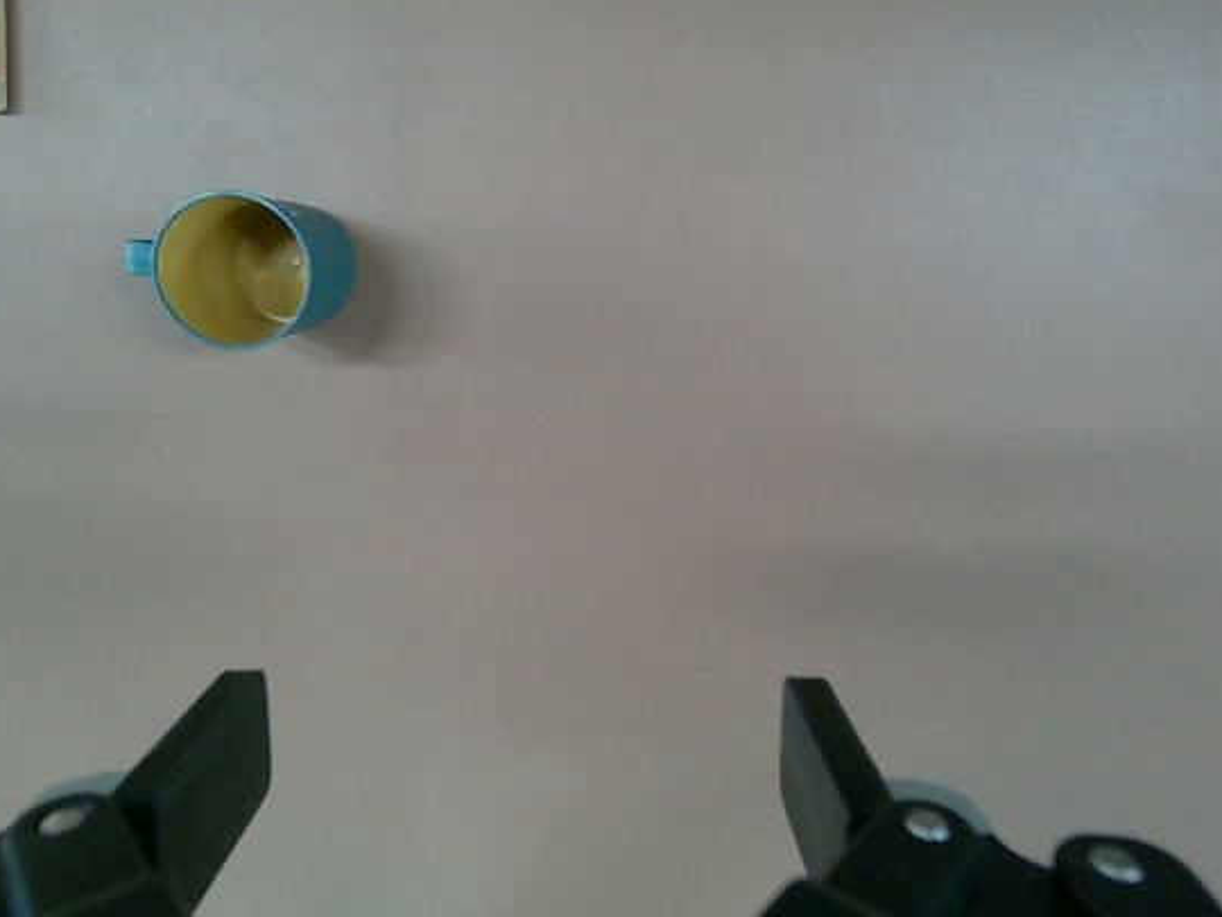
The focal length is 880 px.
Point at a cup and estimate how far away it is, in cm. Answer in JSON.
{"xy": [247, 270], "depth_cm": 53.9}
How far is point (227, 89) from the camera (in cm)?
52.4
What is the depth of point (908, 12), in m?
0.513
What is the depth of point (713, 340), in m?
0.543
